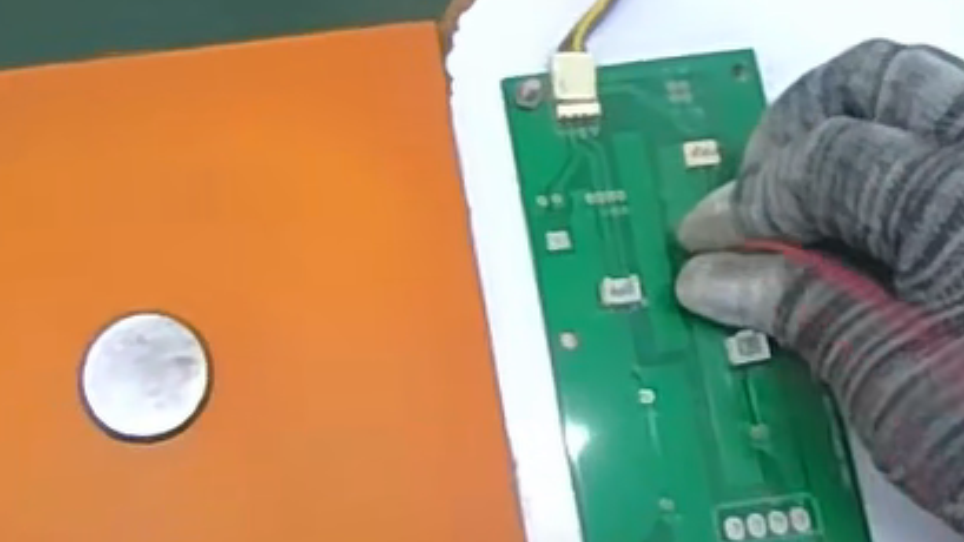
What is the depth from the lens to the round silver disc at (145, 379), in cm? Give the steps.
Edges: (77, 379), (213, 379)
Physical size across the line of sight ≈ 3.1 cm
Size in the image = 213 − 77 = 136 px
Focal length ≈ 1330 px
Depth = focal length × physical size / size in the image = 1330 × 3.1 / 136 = 30.3 cm
